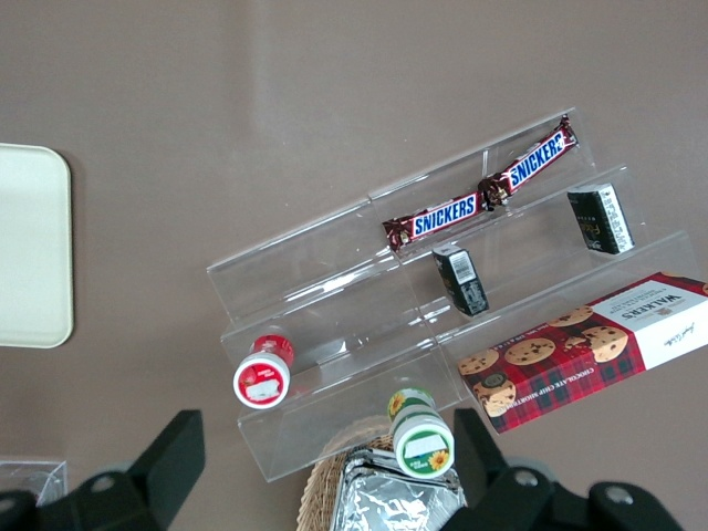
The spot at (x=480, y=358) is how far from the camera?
Around 442 millimetres.
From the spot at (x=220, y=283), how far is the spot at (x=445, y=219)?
Around 300 millimetres.
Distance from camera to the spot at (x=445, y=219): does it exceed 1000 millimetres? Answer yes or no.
No.
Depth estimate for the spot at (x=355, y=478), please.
Around 520 millimetres.
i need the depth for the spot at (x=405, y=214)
Around 576 millimetres.
